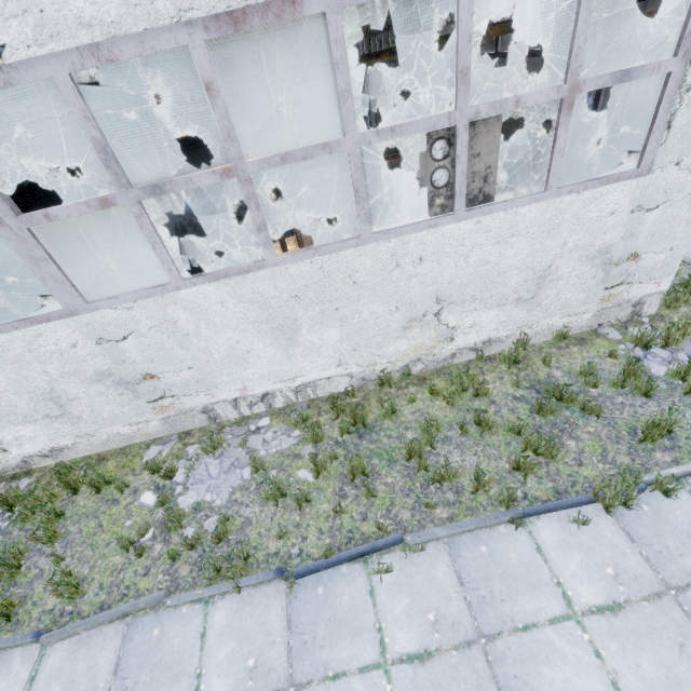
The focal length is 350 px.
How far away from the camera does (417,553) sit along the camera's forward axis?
4.21m

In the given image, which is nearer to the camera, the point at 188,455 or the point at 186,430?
the point at 188,455

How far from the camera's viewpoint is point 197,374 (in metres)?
5.63

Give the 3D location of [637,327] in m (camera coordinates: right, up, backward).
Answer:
(5.30, 0.32, -6.27)

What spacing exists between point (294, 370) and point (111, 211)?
6822 millimetres

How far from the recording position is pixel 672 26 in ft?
83.7

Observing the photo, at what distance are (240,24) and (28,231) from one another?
10.7 feet

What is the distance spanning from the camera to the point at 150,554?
4793mm

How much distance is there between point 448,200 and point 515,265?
1.59m

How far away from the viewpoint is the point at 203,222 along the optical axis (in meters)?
9.00

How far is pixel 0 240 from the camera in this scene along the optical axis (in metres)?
8.63

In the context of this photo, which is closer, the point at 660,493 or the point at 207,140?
the point at 660,493

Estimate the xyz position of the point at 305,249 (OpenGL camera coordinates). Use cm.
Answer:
(-55, 130, -470)

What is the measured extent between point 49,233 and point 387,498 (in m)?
10.2

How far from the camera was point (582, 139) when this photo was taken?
4824mm

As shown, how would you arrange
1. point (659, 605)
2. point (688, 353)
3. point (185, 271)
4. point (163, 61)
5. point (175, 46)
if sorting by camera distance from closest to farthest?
1. point (175, 46)
2. point (659, 605)
3. point (688, 353)
4. point (185, 271)
5. point (163, 61)

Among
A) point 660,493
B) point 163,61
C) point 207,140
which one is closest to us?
point 660,493

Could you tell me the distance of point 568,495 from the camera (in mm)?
4395

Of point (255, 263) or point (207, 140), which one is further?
point (207, 140)

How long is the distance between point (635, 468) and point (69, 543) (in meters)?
8.01

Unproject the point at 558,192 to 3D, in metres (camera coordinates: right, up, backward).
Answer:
(2.92, 2.09, -4.73)

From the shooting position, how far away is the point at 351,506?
15.7 ft

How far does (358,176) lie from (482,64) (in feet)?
180
